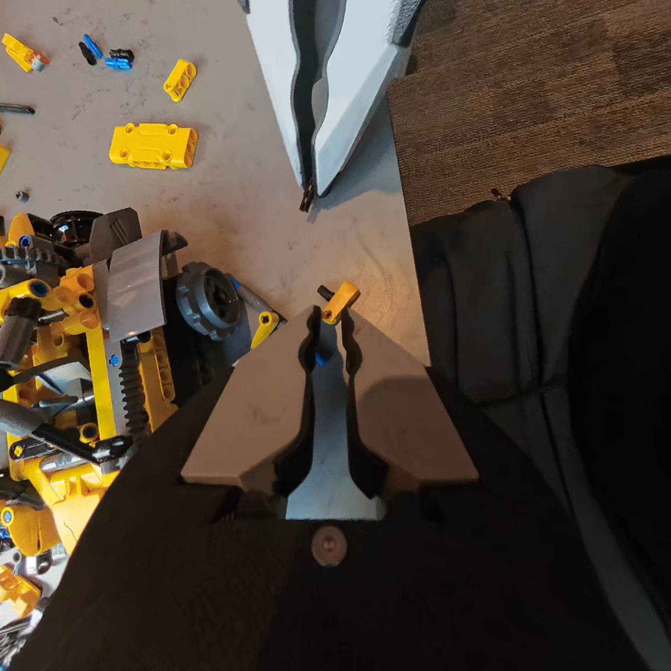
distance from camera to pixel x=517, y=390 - 22.9 centimeters
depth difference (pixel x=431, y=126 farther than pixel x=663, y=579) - 67.3 centimeters
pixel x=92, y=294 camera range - 12.1 centimeters
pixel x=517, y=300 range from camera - 23.1 centimeters
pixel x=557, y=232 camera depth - 22.8 centimeters
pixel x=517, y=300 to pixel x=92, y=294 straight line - 26.4 centimeters
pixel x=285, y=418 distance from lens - 7.7 centimeters
